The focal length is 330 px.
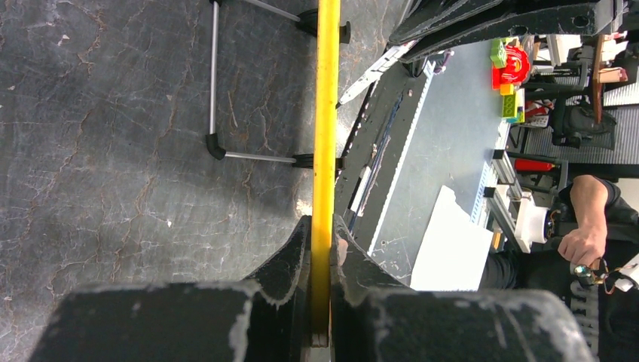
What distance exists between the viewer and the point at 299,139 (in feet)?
1.230

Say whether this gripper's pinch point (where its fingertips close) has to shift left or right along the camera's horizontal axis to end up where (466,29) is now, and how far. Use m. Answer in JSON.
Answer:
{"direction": "right", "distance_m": 0.098}

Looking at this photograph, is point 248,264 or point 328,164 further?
point 248,264

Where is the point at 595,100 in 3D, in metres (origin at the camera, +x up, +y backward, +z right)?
(0.694, -2.758, 2.318)

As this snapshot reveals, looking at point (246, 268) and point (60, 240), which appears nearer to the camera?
point (60, 240)

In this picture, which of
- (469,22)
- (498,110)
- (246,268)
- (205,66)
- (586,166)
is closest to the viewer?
(469,22)

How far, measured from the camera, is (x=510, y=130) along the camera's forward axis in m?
3.803

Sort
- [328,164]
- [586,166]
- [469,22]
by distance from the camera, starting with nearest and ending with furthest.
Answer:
[328,164]
[469,22]
[586,166]

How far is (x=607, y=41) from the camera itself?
106.10 inches

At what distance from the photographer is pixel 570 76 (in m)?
2.878

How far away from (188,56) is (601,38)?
357.2 centimetres

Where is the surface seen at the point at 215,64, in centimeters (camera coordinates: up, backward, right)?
(10.7, -29.5, -10.0)

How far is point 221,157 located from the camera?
1.000 ft

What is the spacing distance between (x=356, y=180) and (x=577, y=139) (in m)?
4.178

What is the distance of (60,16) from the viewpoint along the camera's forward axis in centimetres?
21.7

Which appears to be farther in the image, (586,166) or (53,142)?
(586,166)

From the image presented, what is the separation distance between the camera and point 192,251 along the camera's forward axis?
0.961 feet

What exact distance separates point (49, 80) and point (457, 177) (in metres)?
0.675

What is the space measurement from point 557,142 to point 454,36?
4.370 metres

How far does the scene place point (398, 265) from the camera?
54.6 cm

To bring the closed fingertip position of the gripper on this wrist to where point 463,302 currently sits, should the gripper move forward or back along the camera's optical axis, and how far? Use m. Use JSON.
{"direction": "back", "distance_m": 0.116}

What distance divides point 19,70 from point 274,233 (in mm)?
243

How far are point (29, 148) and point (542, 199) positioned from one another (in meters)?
1.635

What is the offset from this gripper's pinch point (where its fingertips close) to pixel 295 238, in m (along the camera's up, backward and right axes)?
(-0.001, 0.035, -0.008)

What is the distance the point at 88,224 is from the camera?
0.235 metres

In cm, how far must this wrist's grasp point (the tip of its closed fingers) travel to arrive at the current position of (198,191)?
18.2

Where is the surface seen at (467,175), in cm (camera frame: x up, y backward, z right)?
(1.5, -73.9, 32.5)
